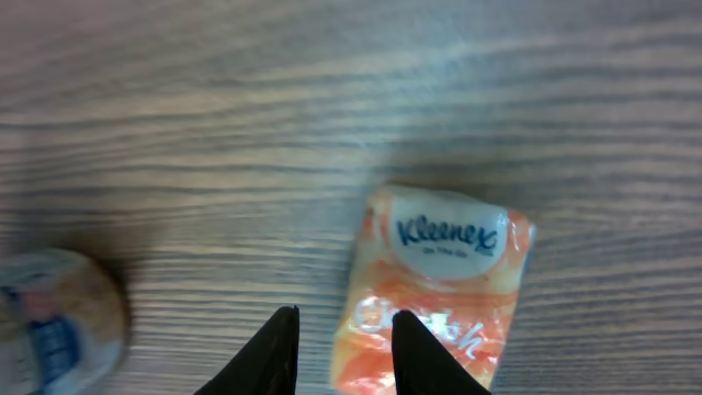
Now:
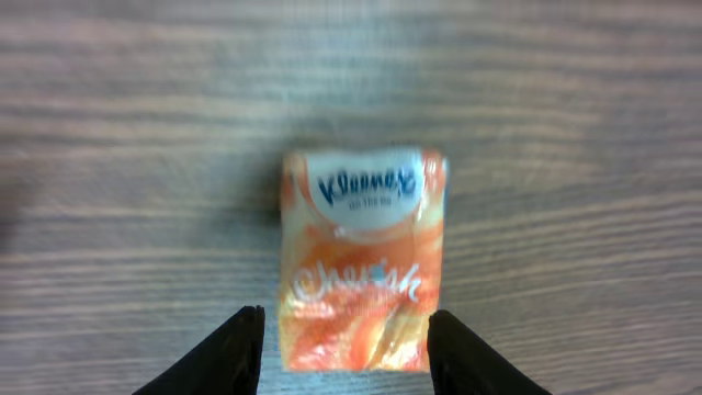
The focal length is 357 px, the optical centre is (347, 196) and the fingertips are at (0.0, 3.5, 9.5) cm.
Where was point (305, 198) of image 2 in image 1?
[382, 235]
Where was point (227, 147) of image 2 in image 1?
[312, 191]
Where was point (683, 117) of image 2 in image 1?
out of view
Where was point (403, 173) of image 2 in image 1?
[484, 230]
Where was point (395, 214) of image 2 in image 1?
[469, 268]
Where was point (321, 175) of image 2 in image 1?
[401, 218]
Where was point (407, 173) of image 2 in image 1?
[489, 231]
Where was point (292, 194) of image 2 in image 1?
[370, 228]
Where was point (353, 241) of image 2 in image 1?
[422, 286]
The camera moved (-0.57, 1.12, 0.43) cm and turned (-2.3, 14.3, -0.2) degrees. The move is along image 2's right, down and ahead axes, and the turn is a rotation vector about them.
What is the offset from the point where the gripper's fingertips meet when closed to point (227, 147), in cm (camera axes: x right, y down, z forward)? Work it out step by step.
Match in image 1: (312, 191)
Lens distortion: small
Without the rotation = (312, 191) rotated by (2.3, -14.3, 0.2) degrees = (218, 176)
Disparity in y = 176 − 147 = 29 px
Pixels from centre = 176 − 196 = -20 px
Depth = (focal length × move down − pixels from centre × move ahead) ÷ disparity = (357 × 1.12 − (-20) × 0.43) ÷ 29 = (399.84 − (-8.6)) ÷ 29 = 408.44 ÷ 29 = 14.1 cm
Right of the camera = (x − centre x) × depth ÷ focal length = (227 − 347) × 14.1 ÷ 357 = -4.7 cm
Down from the camera = (y − centre y) × depth ÷ focal length = (147 − 196) × 14.1 ÷ 357 = -1.9 cm
From the fingertips = (right, down, depth) − fingertips = (-4.7, -1.9, 14.1) − (0.0, 3.5, 9.5) = (-4.7, -5.4, 4.6) cm
Is that point where the fingertips would close? no
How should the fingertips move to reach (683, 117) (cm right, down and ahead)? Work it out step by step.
Match in image 1: out of view, so can't triangulate
Estimated depth ≈ 14.2 cm
Right of the camera = (x − centre x) × depth ÷ focal length = (683 − 347) × 14.2 ÷ 357 = 13.4 cm
Down from the camera = (y − centre y) × depth ÷ focal length = (117 − 196) × 14.2 ÷ 357 = -3.1 cm
From the fingertips = (right, down, depth) − fingertips = (13.4, -3.1, 14.2) − (0.0, 3.5, 9.5) = (13.4, -6.6, 4.7) cm
Is that point where the fingertips would close? no
